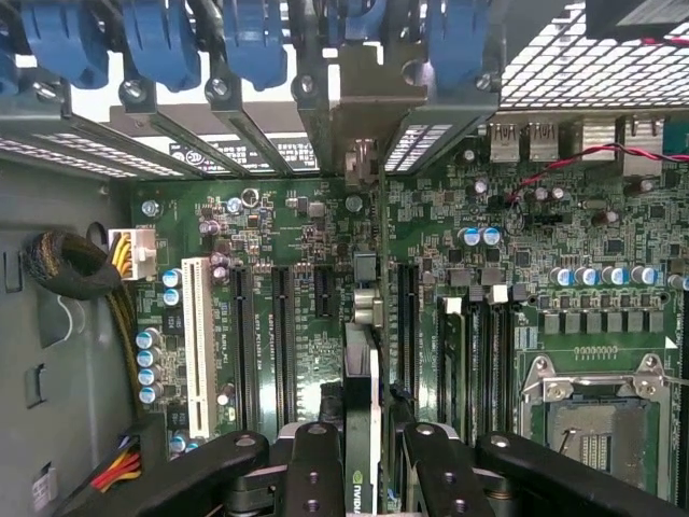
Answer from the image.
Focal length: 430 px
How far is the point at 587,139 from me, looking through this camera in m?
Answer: 0.178 meters.
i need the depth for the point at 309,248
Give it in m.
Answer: 0.209 meters.
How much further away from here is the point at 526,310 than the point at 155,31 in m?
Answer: 0.128 meters.
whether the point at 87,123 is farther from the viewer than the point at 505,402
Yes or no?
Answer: No.
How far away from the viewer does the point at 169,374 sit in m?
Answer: 0.211 meters.
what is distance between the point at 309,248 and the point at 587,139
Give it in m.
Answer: 0.132 meters.
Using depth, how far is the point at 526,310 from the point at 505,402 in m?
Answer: 0.047 meters.
